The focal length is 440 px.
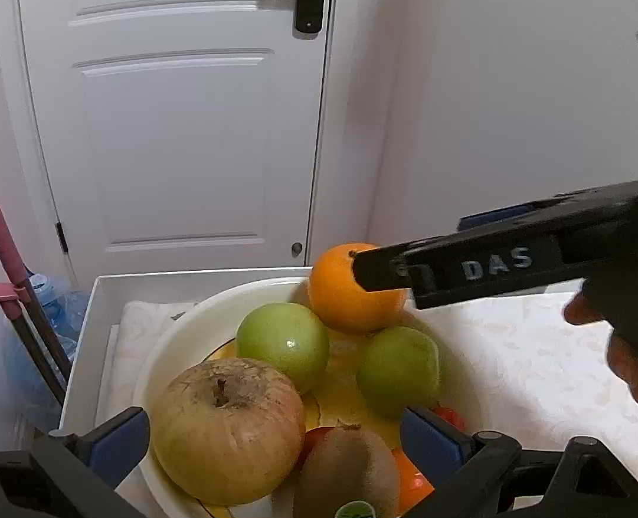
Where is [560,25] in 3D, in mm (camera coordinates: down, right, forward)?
(-339, 346, 491)

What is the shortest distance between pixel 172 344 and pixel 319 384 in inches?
3.51

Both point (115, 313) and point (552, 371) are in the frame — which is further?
point (552, 371)

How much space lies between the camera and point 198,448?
160 mm

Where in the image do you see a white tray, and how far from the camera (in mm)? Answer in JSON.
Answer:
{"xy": [87, 334], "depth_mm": 233}

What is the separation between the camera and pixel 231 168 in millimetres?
1155

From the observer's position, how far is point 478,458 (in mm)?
85

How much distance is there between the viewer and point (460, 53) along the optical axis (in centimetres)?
77.1

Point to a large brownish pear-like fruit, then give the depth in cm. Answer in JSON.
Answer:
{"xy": [228, 429], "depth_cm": 16.4}

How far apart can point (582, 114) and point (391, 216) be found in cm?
73.0

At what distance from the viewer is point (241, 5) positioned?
2.940ft

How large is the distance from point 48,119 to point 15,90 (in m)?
0.126

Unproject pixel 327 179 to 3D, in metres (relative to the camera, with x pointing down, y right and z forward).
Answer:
(-0.226, 0.025, 1.235)

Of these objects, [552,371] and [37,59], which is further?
[37,59]

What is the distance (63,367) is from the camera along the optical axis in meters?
0.446

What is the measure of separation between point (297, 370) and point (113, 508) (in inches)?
6.68

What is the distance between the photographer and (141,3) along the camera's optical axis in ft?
2.745

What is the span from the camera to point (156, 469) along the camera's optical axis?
17.5 centimetres

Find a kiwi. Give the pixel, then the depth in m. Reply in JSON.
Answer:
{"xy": [346, 479], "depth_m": 0.167}

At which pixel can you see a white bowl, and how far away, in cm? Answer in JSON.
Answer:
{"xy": [187, 328], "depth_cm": 25.3}

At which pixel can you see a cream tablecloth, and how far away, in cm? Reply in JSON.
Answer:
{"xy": [547, 370], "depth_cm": 30.1}

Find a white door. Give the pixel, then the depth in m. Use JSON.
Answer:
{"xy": [175, 81], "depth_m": 0.975}
